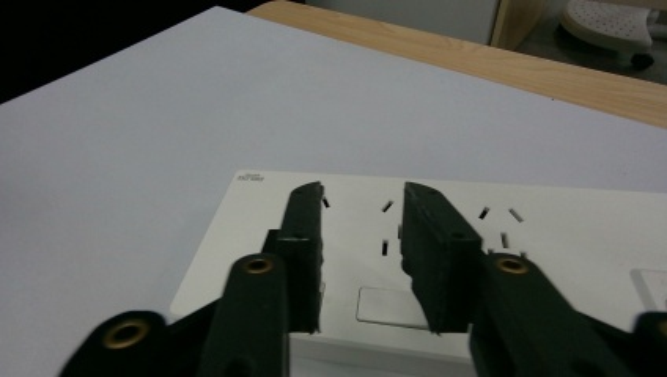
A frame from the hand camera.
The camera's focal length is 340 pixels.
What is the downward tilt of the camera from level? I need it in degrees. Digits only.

48

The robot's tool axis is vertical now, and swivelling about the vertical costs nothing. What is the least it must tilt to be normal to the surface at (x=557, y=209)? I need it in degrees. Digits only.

0

